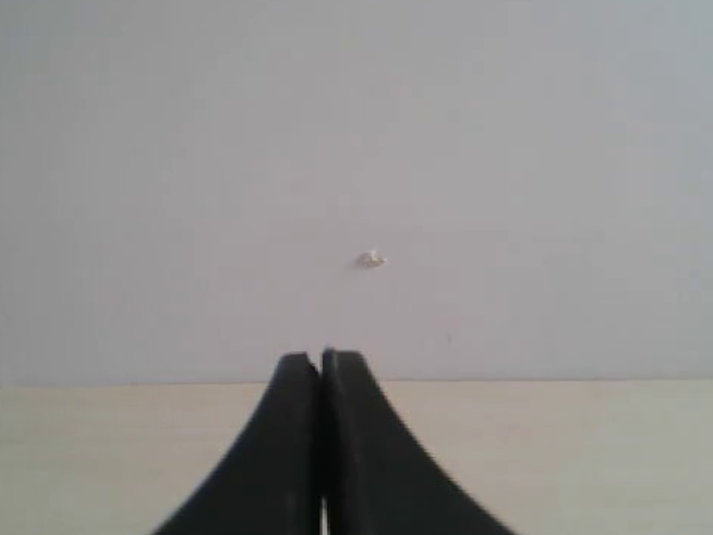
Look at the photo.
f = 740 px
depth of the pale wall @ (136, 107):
641 mm
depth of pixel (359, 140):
680 mm
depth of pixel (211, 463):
602 mm
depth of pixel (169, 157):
660 mm
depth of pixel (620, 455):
657 mm
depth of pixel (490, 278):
745 mm
